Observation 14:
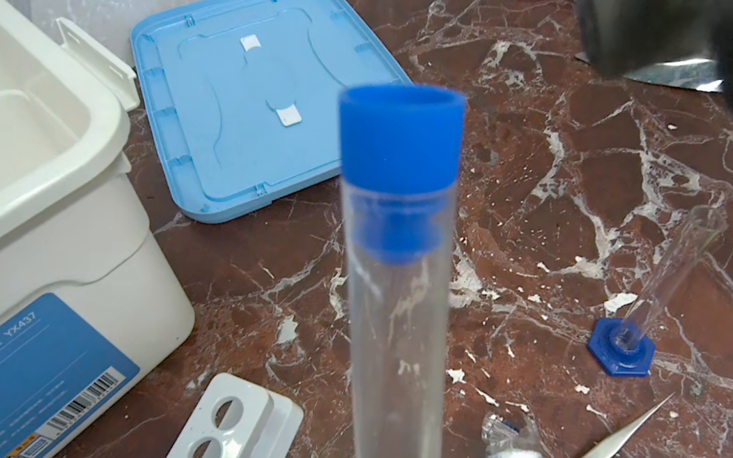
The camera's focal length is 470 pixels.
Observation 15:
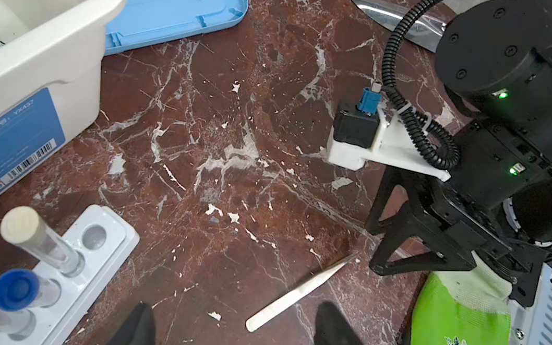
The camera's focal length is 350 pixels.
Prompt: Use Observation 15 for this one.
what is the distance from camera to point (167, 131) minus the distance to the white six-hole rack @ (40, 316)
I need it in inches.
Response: 4.8 inches more distance.

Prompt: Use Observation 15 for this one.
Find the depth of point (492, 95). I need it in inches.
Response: Roughly 8.5 inches from the viewpoint.

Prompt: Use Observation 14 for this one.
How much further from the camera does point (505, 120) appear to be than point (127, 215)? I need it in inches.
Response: 8.1 inches, approximately.

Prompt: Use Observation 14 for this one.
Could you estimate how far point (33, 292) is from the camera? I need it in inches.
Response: It's 9.0 inches away.

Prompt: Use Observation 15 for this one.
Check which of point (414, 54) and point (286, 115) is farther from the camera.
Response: The more distant is point (414, 54).

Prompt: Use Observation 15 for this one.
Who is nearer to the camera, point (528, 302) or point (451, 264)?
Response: That's point (451, 264).

